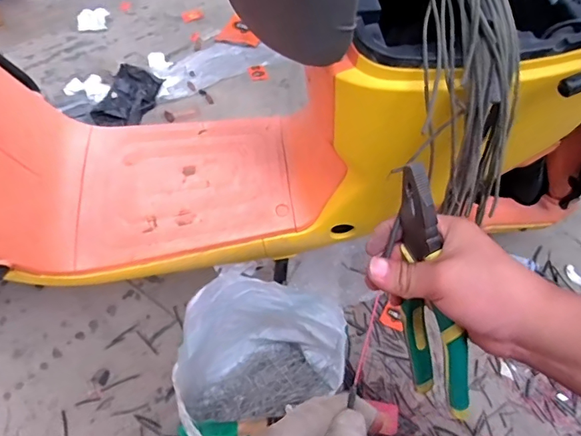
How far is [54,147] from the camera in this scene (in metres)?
0.749

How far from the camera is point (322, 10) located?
35.8cm

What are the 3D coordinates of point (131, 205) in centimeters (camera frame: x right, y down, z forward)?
(-25.2, -2.0, 75.1)

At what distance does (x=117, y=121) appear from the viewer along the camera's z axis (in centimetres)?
125.5

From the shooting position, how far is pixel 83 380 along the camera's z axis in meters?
0.847

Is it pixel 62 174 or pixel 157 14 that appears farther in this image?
pixel 157 14

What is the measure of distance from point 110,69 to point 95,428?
3.406ft

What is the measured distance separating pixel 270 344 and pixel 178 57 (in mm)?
1043

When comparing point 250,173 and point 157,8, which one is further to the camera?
point 157,8

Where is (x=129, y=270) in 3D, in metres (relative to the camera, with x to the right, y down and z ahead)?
(-0.243, 0.079, 0.715)

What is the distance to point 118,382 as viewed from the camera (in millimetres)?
843

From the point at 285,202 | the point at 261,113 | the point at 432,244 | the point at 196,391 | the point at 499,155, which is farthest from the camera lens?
the point at 261,113

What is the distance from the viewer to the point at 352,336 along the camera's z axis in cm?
87.2

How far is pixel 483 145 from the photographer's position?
45.9cm

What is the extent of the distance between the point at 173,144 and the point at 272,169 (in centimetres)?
18.7

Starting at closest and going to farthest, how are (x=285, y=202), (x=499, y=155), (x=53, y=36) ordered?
1. (x=499, y=155)
2. (x=285, y=202)
3. (x=53, y=36)

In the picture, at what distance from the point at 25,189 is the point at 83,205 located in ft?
0.323

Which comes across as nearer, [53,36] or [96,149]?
[96,149]

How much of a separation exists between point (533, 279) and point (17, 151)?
680mm

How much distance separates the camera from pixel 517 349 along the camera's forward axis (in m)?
0.284

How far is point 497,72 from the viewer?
1.342ft

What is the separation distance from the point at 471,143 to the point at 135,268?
0.526 metres

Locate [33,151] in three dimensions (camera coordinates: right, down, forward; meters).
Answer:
(-0.376, -0.100, 0.703)
